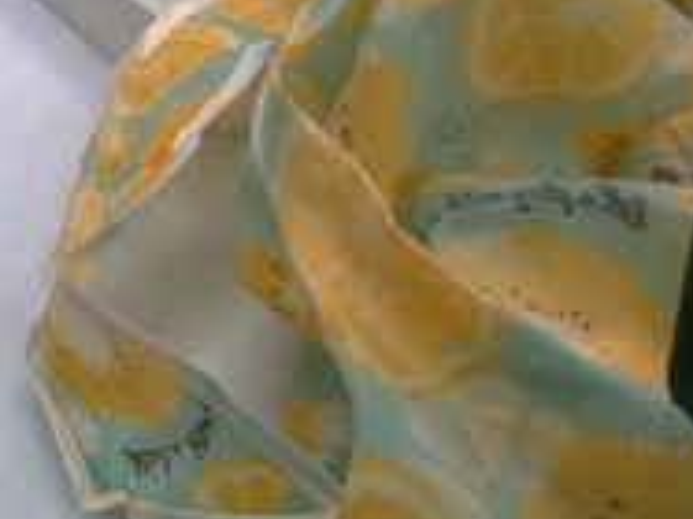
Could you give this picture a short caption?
Crumpled teal fabric with a citrus print
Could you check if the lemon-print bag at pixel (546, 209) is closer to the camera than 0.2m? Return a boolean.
True
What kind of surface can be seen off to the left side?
A plain, pale whitish surface
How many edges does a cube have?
A cube has twelve edges.
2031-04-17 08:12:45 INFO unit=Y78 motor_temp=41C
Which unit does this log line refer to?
Y78
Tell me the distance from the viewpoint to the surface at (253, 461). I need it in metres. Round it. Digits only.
0.15
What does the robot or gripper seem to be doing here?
It seems to be getting close to a piece of patterned fabric, perhaps to handle it.
